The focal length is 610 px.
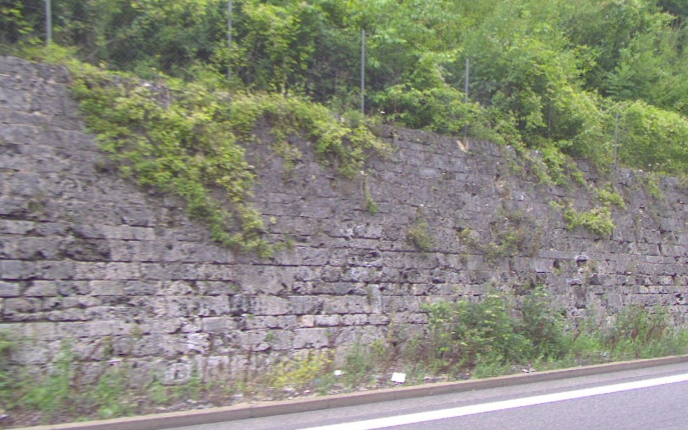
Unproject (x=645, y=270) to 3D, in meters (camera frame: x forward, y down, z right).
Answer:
(13.81, 1.19, 6.50)

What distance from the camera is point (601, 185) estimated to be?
1373cm

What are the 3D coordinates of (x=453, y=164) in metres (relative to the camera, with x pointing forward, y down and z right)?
(10.94, -0.82, 1.87)

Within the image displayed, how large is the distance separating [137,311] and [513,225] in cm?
711

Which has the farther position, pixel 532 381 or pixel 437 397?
pixel 532 381

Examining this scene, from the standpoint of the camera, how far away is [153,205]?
744cm

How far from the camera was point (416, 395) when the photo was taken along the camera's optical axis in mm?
7561

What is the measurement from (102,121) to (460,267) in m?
6.04

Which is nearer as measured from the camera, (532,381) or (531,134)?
(532,381)

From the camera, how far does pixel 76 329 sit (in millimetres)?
6375

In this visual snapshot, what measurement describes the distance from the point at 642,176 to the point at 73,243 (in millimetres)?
12978

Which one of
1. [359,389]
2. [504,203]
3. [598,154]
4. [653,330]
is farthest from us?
[598,154]

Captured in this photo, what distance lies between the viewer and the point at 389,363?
28.3 ft

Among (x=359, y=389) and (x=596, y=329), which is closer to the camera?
(x=359, y=389)

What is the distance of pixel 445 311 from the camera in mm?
9622

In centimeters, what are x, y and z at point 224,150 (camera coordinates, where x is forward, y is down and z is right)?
(807, -82, -158)

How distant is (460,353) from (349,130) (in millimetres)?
3681

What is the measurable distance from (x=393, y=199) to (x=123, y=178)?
429 centimetres

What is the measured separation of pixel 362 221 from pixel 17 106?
4913 mm

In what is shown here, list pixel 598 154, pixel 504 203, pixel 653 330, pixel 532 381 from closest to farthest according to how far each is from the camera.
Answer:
pixel 532 381 → pixel 504 203 → pixel 653 330 → pixel 598 154

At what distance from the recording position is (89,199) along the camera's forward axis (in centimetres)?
697

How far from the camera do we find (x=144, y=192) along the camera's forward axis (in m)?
7.46

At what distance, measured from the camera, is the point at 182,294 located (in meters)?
7.21
